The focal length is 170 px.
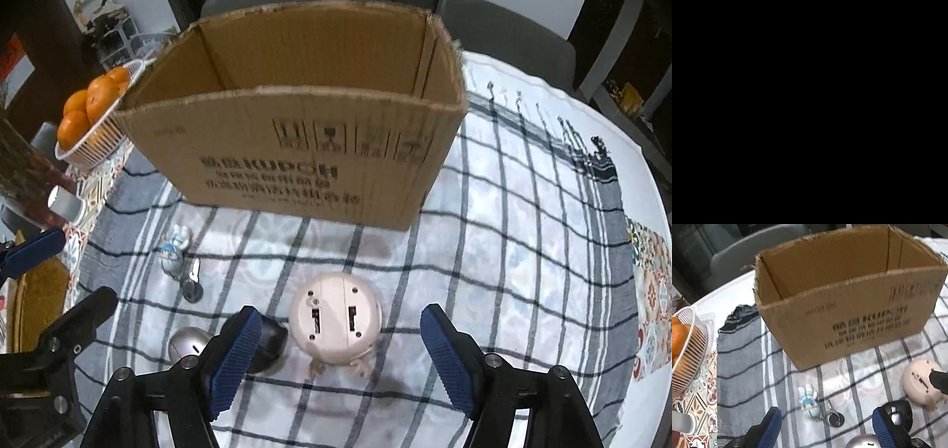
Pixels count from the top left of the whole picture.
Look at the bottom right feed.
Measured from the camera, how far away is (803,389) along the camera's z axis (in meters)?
0.24

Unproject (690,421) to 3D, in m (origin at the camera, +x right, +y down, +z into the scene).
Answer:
(-0.264, 0.162, 0.259)

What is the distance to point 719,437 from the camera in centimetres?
22.2

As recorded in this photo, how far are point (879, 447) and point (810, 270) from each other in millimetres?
293

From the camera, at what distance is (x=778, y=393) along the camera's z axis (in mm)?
262

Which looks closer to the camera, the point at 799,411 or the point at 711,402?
the point at 799,411

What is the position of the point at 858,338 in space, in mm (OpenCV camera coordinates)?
(67, 3, 230)

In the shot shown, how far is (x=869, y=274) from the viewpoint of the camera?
0.32 meters

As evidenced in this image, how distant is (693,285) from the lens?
1346mm

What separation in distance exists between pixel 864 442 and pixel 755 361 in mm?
237

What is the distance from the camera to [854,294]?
0.16 meters

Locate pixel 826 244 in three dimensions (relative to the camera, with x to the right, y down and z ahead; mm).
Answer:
(23, -153, 249)

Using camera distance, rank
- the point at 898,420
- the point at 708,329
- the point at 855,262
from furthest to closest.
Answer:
the point at 708,329
the point at 855,262
the point at 898,420

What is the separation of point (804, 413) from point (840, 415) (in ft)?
0.18

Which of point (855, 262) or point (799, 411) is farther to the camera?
point (855, 262)

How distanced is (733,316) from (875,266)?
1.113ft

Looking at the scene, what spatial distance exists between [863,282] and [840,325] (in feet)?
0.21

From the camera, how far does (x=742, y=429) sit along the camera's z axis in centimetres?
23.9

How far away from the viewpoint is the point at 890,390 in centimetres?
22.2

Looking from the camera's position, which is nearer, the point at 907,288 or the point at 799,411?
the point at 907,288

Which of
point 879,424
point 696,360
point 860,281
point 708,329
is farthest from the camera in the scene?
point 708,329

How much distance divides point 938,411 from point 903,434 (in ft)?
0.61

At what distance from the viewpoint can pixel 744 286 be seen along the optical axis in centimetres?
48.7
